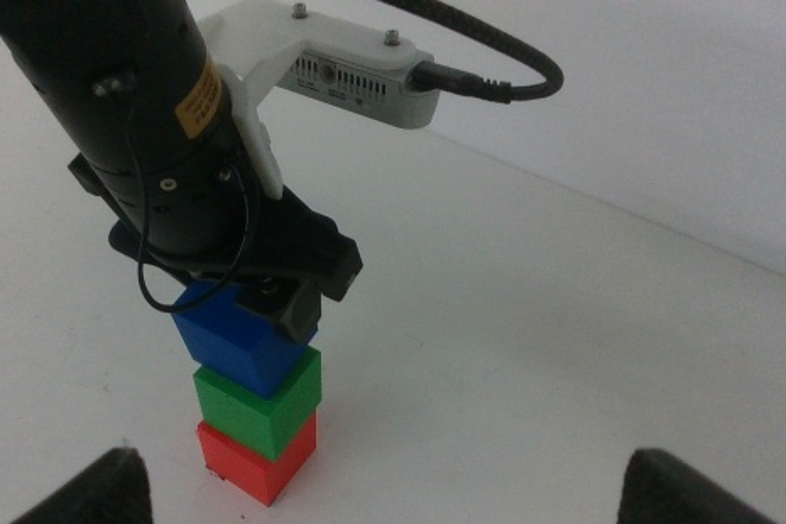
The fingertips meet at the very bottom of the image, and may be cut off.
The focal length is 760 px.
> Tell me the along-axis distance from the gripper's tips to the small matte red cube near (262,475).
Still 10.8 inches.
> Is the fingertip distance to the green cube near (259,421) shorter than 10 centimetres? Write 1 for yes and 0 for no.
0
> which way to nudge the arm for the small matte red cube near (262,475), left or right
Left, as far as I can tell.
